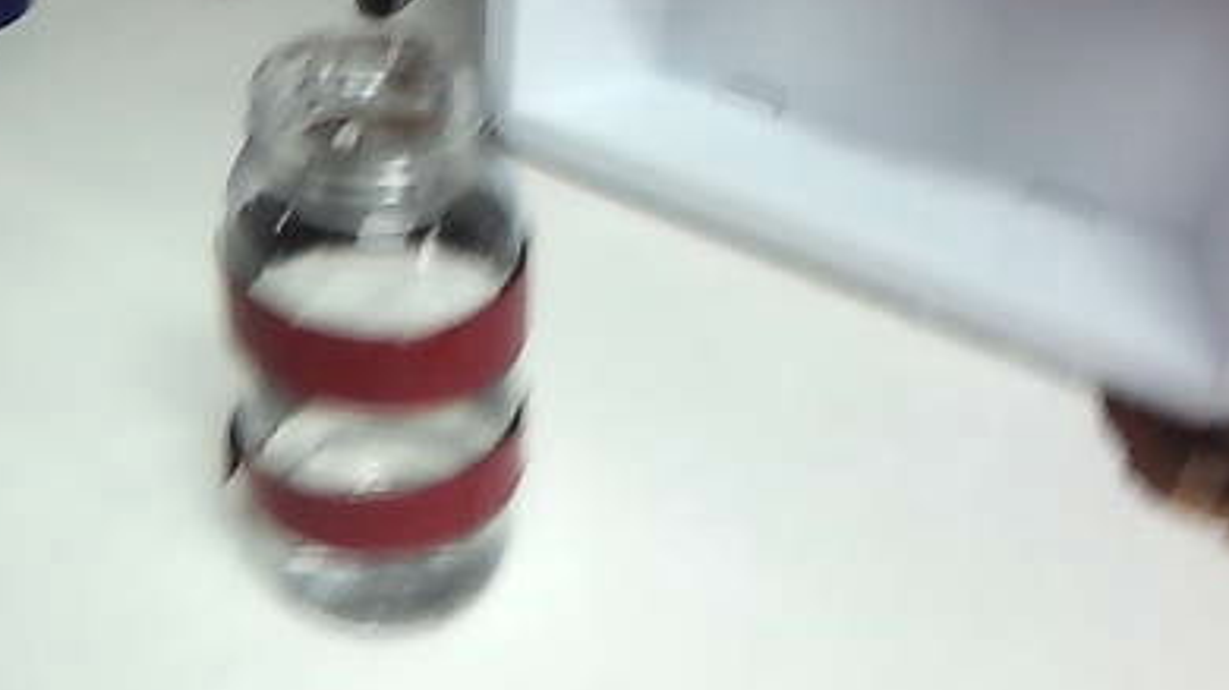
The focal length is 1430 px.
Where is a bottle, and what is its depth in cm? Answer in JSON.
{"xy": [373, 237], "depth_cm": 26.9}
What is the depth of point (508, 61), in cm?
46.0
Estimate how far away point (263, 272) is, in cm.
27.6
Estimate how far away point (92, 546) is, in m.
0.358
